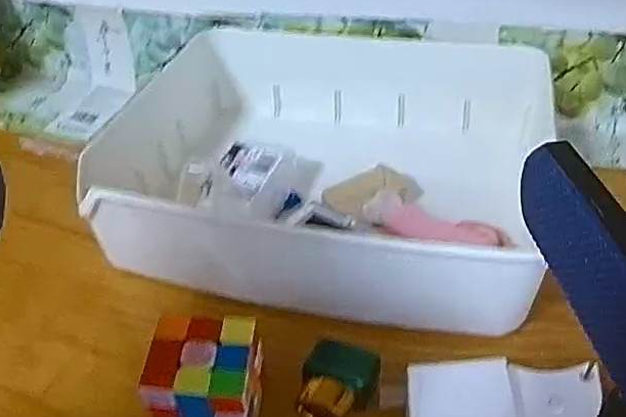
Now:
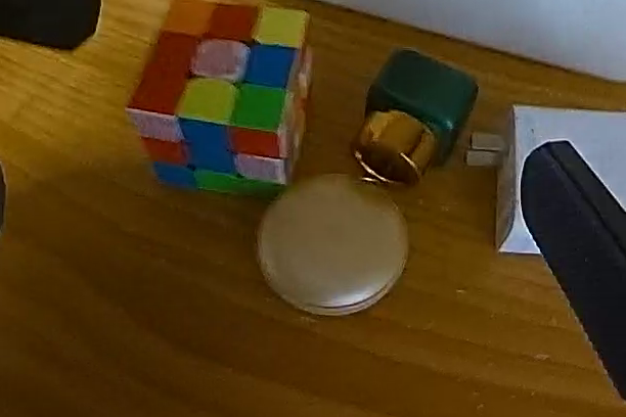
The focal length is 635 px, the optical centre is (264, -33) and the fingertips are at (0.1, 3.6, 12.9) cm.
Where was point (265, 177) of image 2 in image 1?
out of view
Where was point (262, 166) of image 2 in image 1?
out of view
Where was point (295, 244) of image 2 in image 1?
out of view
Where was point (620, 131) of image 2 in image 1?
[491, 371]
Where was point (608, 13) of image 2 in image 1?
[472, 295]
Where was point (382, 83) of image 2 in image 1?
[312, 360]
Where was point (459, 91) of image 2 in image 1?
[367, 362]
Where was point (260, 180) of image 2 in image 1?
out of view
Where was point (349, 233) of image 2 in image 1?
out of view
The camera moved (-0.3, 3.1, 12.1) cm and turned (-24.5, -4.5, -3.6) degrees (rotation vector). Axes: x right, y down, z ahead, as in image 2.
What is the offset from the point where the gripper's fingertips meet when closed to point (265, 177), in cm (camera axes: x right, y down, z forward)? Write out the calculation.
Same point in image 1: out of view, so can't triangulate
Depth by eye ~ 22.4 cm
Right of the camera ~ 0.0 cm
Down from the camera ~ 7.7 cm
Offset = (right, down, depth) - fingertips = (0.0, 7.7, 22.4) - (0.1, 3.6, 12.9) = (-0.1, 4.1, 9.5) cm
Is that point where the fingertips would close? no
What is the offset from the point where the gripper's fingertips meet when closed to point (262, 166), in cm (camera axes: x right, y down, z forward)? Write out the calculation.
Same point in image 1: out of view, so can't triangulate
Depth by eye ~ 21.9 cm
Right of the camera ~ -0.1 cm
Down from the camera ~ 7.1 cm
Offset = (right, down, depth) - fingertips = (-0.1, 7.1, 21.9) - (0.1, 3.6, 12.9) = (-0.2, 3.5, 9.0) cm
Is that point where the fingertips would close? no
